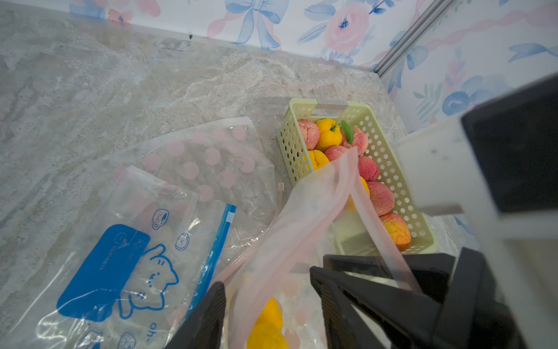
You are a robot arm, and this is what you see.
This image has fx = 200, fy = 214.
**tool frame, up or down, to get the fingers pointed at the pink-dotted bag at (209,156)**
Shift down.

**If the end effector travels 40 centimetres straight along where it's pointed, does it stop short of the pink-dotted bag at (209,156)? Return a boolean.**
False

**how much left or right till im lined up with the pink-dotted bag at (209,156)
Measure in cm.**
Maybe 10.9 centimetres left.

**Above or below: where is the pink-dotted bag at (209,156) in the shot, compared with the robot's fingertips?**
The pink-dotted bag at (209,156) appears above the robot's fingertips in the shot.

